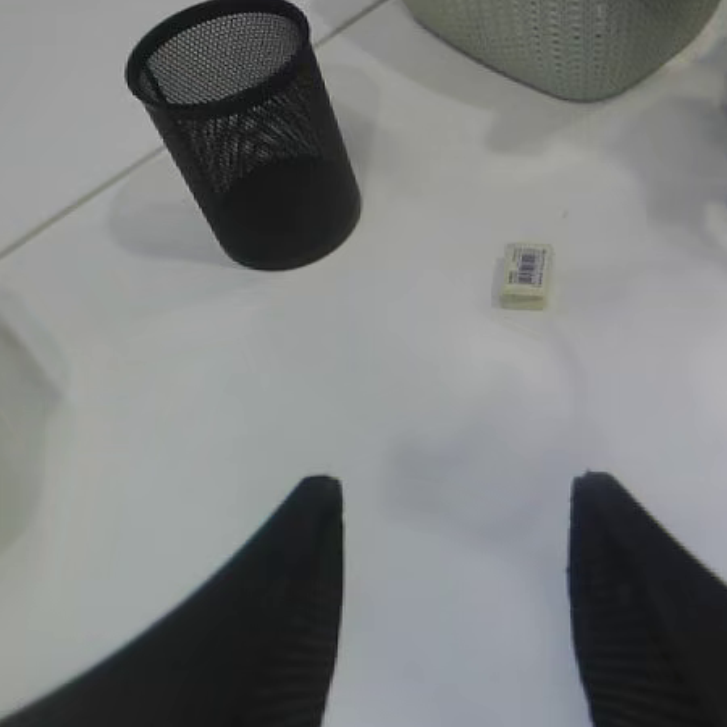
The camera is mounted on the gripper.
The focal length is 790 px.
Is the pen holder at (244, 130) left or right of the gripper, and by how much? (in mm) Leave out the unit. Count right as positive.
-88

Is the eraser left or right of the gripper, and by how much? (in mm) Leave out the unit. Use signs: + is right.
+35

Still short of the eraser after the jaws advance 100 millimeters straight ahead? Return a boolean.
true

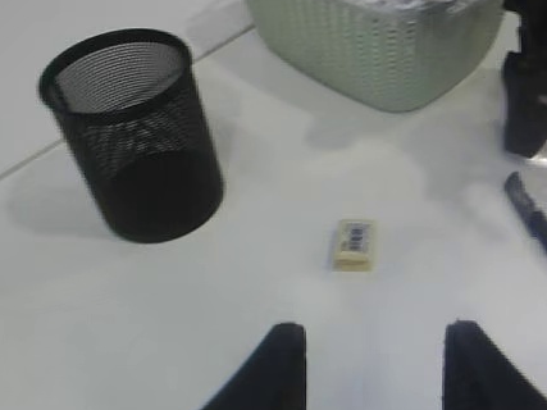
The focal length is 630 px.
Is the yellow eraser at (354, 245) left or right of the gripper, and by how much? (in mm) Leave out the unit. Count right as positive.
-10

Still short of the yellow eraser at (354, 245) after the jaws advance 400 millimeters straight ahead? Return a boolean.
false

